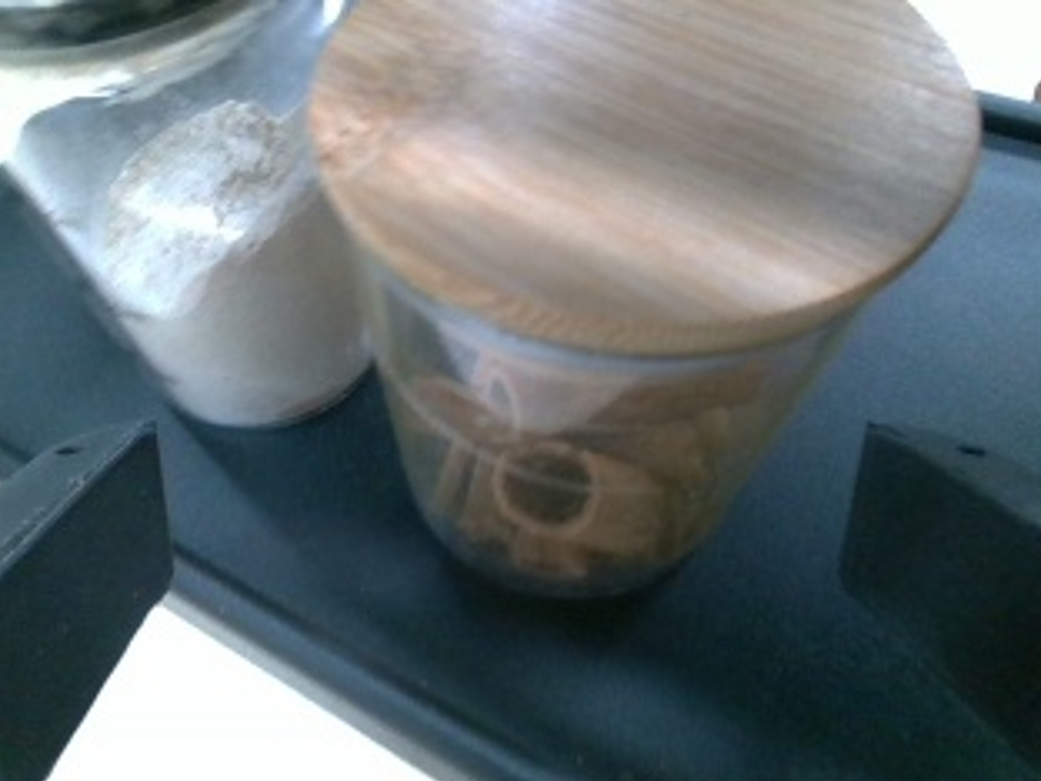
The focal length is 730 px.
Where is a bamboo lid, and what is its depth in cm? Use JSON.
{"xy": [648, 175], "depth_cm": 6.8}
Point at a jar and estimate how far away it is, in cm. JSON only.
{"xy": [138, 98], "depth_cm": 9.0}
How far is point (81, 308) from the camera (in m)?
0.174
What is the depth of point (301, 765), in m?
0.128
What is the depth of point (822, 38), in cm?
7.7
